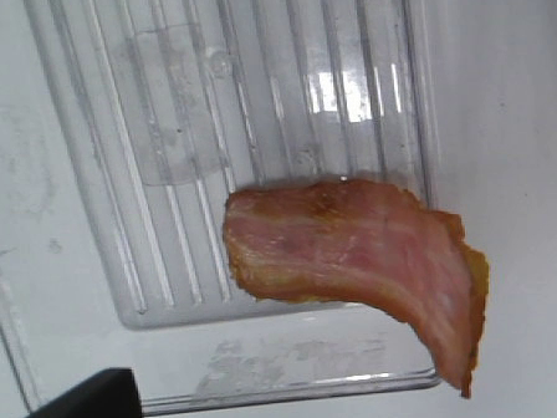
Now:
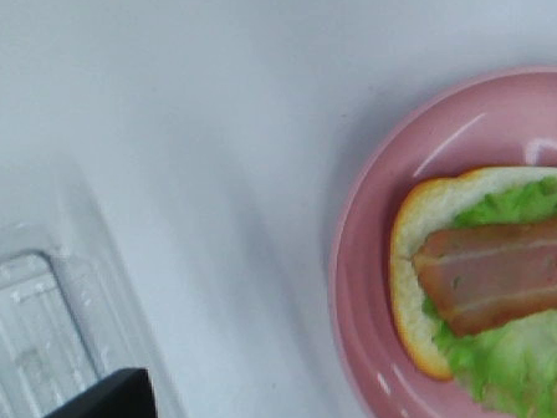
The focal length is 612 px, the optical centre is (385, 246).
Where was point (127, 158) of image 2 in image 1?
out of view
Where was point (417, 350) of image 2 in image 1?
out of view
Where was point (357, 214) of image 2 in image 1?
out of view
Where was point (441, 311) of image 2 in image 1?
out of view
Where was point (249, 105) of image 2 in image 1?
out of view
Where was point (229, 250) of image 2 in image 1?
out of view
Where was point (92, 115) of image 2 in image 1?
out of view
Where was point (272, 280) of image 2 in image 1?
out of view
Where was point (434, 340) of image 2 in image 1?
out of view
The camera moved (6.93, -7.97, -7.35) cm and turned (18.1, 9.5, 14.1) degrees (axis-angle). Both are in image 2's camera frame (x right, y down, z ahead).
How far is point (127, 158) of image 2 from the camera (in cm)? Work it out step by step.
Match in image 1: out of view, so can't triangulate
Estimated depth ~ 27.9 cm
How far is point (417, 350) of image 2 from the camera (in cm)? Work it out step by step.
Match in image 1: out of view, so can't triangulate
Estimated depth ~ 27.6 cm
